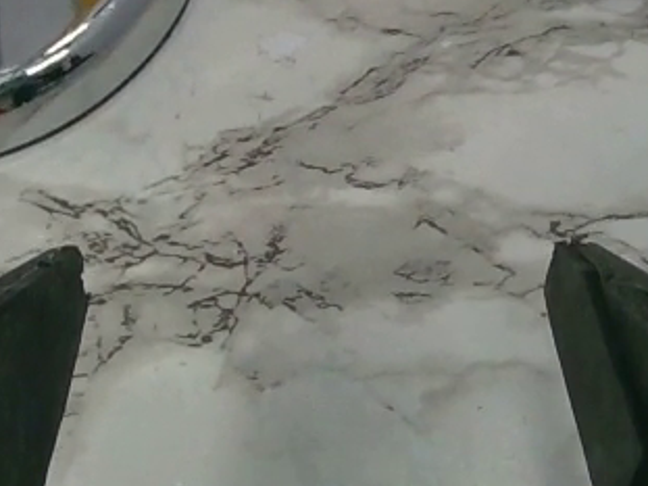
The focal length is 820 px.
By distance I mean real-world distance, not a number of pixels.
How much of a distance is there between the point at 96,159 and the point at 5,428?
0.127 metres

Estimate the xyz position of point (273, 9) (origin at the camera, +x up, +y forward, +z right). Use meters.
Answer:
(0.072, 0.249, -0.015)

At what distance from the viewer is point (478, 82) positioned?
22.5 cm

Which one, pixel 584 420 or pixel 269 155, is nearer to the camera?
pixel 584 420

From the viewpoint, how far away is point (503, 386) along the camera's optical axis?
0.190 meters

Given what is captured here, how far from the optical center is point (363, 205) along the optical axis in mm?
215

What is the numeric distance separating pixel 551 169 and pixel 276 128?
0.251 feet

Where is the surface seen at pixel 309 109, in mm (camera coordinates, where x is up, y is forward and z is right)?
(38, 231, -4)

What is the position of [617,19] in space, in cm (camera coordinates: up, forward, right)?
(6.4, 22.5, 8.4)

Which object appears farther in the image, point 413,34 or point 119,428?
point 413,34

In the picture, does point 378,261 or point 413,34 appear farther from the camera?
point 413,34

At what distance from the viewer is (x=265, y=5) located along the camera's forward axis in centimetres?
25.0

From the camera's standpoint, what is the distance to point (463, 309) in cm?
19.9

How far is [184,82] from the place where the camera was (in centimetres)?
24.3

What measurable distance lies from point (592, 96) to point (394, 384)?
94 mm

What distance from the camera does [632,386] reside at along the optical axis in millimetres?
115

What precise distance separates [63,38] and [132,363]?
3.81 inches

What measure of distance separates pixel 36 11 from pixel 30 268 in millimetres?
130

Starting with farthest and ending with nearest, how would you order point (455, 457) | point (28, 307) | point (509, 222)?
point (509, 222)
point (455, 457)
point (28, 307)

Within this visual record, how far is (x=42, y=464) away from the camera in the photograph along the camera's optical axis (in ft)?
0.444

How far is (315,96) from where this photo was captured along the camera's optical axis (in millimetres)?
232

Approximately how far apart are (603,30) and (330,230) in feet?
0.318

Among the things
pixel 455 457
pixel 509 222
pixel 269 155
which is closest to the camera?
pixel 455 457
